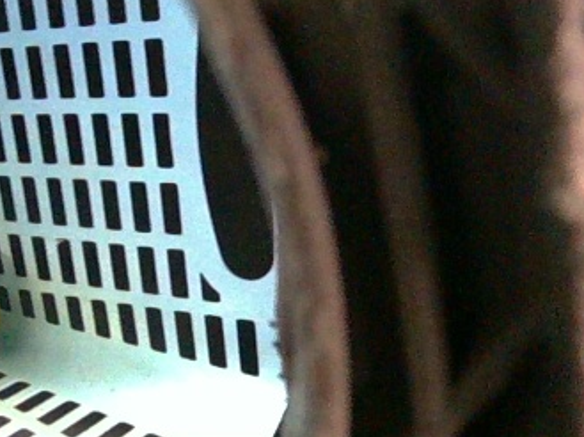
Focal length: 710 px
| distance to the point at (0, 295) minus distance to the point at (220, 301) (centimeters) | 4.4 |
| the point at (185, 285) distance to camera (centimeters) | 29.0 |
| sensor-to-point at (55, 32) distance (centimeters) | 27.7 |
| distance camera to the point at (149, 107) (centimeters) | 27.0 |
